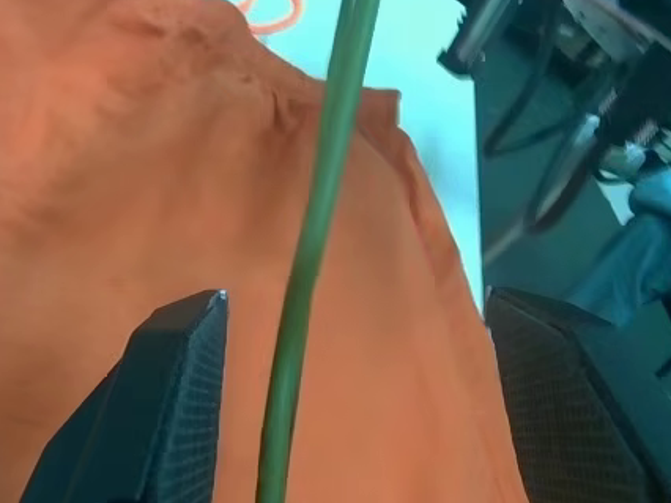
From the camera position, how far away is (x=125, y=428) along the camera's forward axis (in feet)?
0.217

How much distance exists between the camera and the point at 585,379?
71 millimetres

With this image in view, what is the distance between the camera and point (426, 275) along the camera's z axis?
0.944ft

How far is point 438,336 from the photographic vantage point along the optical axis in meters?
0.265

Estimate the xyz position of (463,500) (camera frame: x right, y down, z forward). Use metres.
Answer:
(0.044, 0.086, 0.215)

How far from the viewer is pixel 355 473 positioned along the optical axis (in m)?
0.198

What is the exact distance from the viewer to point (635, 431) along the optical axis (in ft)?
0.208

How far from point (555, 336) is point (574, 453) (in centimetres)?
1.4

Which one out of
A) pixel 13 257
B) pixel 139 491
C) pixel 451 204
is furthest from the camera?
pixel 451 204

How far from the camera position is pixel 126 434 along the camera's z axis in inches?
2.58

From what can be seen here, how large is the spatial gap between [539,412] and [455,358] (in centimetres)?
18.1

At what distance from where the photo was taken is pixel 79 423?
6.8 cm

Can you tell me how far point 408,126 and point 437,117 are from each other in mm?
39

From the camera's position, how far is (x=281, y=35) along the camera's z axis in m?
0.399

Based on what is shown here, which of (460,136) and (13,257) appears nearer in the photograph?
(13,257)

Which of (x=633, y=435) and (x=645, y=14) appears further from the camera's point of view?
(x=645, y=14)

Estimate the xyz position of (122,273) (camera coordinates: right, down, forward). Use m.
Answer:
(-0.070, 0.007, 0.202)

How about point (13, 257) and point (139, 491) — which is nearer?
point (139, 491)

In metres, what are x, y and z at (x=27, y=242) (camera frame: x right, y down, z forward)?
(-0.097, -0.003, 0.192)

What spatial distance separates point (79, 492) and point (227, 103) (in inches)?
9.96

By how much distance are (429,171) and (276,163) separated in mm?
133

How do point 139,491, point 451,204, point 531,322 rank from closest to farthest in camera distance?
point 139,491, point 531,322, point 451,204

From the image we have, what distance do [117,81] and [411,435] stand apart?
0.617ft
